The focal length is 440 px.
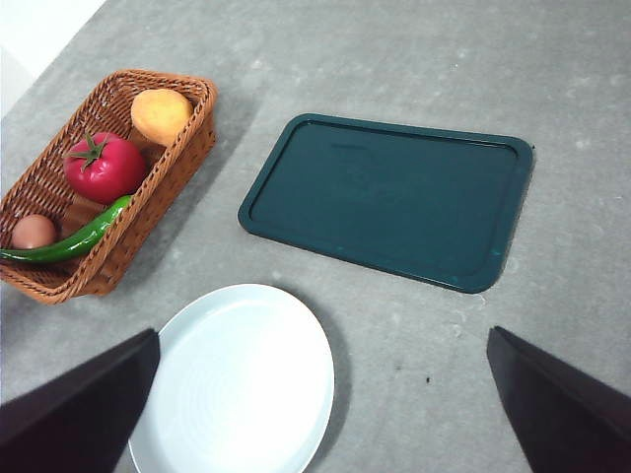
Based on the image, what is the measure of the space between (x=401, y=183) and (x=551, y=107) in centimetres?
16.2

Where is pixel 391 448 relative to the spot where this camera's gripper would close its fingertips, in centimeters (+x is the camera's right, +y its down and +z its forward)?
(4.9, 12.8, 20.5)

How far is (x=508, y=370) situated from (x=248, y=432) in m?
0.300

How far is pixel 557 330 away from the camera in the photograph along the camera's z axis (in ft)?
1.100

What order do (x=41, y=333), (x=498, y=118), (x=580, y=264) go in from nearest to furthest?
1. (x=580, y=264)
2. (x=498, y=118)
3. (x=41, y=333)

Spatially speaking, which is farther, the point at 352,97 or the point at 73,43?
the point at 73,43

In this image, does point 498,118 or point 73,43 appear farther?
point 73,43

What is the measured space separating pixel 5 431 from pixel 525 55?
1.751 ft

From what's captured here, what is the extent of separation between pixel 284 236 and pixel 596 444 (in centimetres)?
37.4

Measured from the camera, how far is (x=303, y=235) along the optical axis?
0.440m

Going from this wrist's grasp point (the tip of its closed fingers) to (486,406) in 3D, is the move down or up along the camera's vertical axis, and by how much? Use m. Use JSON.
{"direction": "down", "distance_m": 0.095}

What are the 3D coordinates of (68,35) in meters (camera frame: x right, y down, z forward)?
(-0.460, -0.360, 0.805)

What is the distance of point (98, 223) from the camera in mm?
483

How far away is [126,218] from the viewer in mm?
435

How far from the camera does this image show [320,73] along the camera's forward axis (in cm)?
56.0

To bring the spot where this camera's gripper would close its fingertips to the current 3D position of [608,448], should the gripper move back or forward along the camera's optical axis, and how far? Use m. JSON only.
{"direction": "back", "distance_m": 0.046}

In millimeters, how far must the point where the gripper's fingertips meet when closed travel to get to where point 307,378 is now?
258

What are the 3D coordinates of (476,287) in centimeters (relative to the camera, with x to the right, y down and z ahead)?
(12.4, 4.2, 36.1)

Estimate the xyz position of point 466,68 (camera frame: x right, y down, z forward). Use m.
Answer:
(0.158, -0.184, 0.492)

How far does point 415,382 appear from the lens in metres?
0.346

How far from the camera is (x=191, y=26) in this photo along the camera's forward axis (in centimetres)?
70.8

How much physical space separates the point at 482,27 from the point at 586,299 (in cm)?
34.0

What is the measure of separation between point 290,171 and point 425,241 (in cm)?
17.4

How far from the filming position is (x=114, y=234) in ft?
1.411

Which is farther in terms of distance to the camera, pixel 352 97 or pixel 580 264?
pixel 352 97

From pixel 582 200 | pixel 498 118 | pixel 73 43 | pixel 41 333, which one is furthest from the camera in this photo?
pixel 73 43

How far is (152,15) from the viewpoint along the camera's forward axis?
0.762 meters
